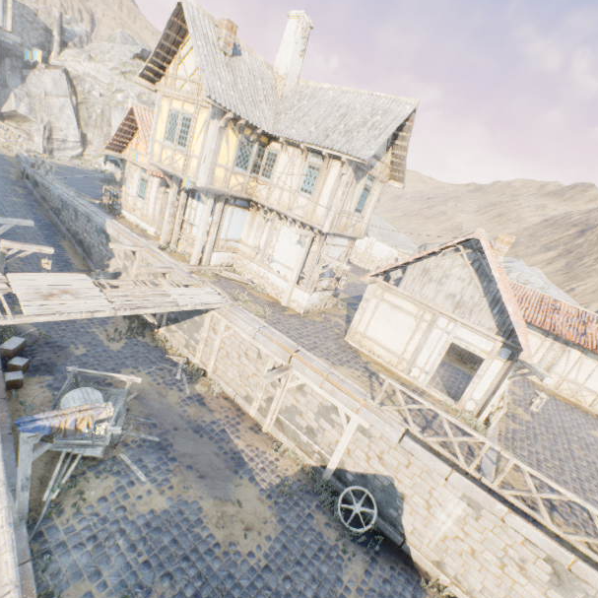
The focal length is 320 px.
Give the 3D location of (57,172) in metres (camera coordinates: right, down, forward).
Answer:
(-18.80, -9.83, 25.02)

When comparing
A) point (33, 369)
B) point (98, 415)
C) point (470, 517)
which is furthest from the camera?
point (33, 369)

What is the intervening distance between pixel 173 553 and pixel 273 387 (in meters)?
5.49

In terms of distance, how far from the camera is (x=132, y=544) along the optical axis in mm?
7295

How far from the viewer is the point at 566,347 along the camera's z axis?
1664 cm

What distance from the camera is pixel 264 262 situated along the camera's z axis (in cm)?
1629

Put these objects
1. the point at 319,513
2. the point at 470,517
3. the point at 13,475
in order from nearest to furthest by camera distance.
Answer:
the point at 13,475, the point at 470,517, the point at 319,513

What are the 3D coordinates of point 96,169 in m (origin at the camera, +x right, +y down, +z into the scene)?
(-19.82, -12.62, 31.33)

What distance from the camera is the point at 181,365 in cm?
1353

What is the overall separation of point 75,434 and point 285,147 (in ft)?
42.1

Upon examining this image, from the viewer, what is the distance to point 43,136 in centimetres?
4053

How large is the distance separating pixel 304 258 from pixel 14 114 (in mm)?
47080

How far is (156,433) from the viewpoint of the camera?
10.2 meters

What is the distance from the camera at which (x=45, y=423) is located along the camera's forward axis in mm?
6040

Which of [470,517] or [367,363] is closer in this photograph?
[470,517]

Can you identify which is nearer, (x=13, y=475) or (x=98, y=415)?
(x=98, y=415)

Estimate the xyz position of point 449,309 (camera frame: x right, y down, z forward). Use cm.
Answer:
(544, 39, 1128)

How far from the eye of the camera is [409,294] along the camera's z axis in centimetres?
1200

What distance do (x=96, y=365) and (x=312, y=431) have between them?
8.58m

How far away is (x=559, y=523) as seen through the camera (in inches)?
307

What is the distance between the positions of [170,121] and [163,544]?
49.4 ft

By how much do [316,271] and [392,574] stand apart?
35.6ft

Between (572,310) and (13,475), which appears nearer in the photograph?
(13,475)
